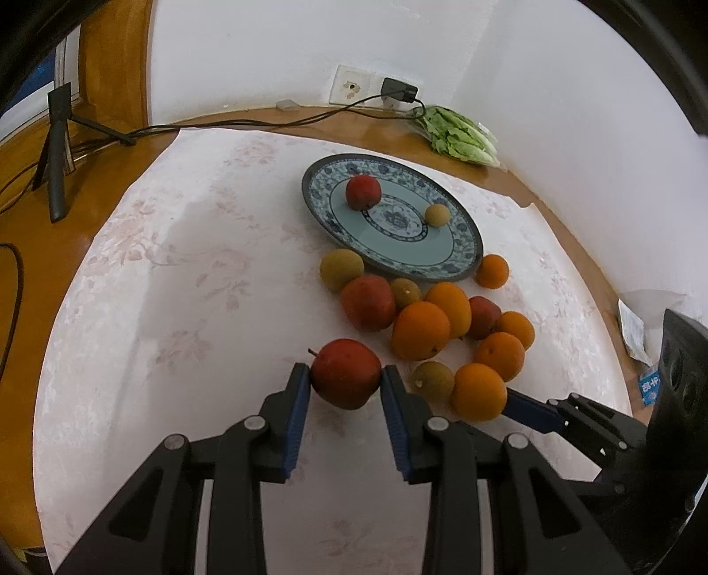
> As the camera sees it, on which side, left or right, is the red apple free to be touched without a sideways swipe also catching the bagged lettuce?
left
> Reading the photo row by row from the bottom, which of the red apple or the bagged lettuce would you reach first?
the red apple
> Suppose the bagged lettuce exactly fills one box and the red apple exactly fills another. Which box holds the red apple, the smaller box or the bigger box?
the smaller box
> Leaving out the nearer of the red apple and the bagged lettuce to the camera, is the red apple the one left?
no
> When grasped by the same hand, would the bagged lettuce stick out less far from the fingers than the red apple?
no
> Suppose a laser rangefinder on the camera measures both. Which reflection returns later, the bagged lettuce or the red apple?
the bagged lettuce
